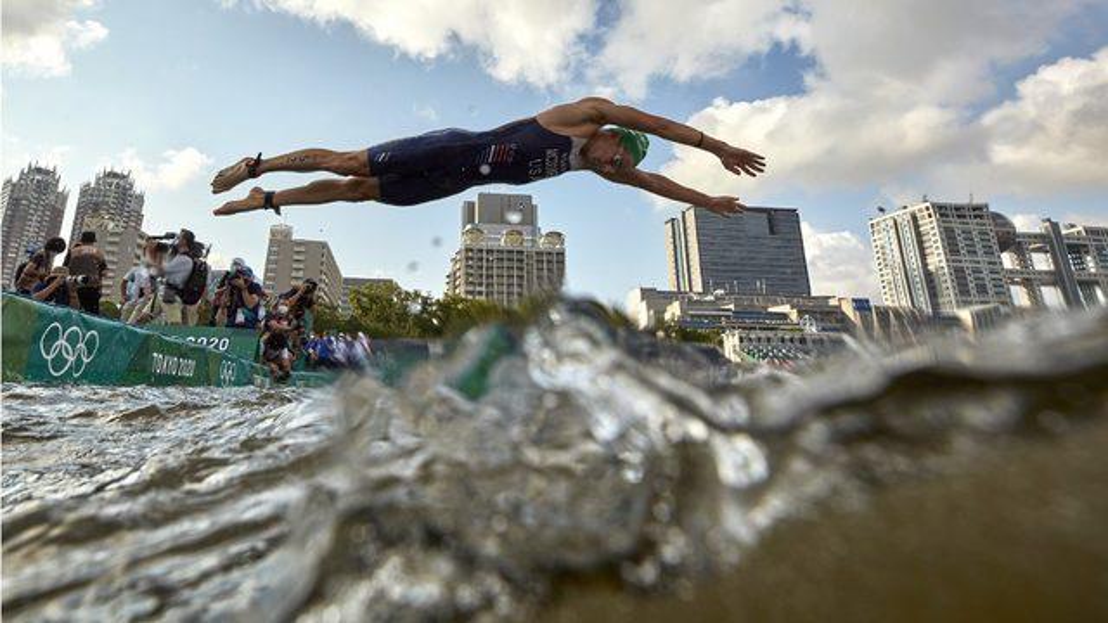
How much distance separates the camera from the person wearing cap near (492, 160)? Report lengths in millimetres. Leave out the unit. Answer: 2721
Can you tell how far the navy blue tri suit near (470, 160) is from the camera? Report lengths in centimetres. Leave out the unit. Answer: 273.0
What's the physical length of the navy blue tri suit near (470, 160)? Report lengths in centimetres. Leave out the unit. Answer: 85.0
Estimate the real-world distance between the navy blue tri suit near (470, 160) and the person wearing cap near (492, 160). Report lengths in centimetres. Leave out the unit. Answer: 9.0
